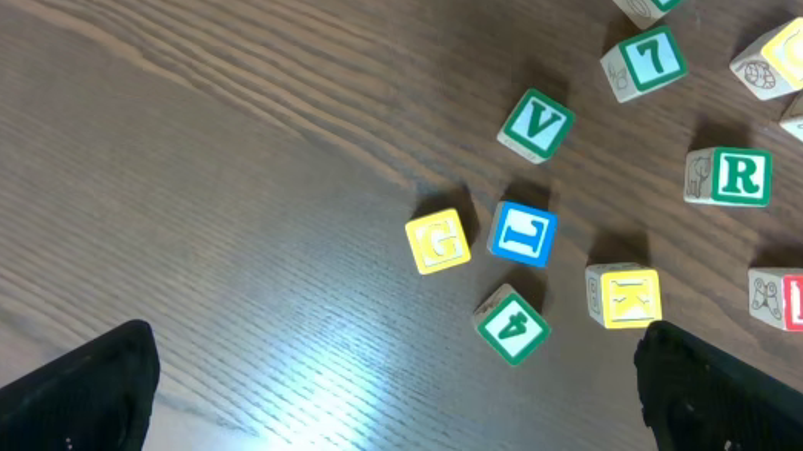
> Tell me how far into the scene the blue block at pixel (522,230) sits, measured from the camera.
About 10.7 inches.
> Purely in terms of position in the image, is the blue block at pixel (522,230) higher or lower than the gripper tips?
The blue block at pixel (522,230) is higher in the image.
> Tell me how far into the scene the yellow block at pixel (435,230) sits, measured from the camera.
About 10.9 inches.
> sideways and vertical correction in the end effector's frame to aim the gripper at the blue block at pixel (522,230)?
The alignment correction needed for the blue block at pixel (522,230) in the gripper frame is 2.8 inches right and 2.9 inches down.
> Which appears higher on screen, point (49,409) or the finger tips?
In the picture, the finger tips appear higher than point (49,409).
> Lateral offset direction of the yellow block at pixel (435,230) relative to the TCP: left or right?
I'm going with right.
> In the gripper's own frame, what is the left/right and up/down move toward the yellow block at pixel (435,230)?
The alignment correction needed for the yellow block at pixel (435,230) in the gripper's frame is 1.0 inches right and 3.0 inches down.
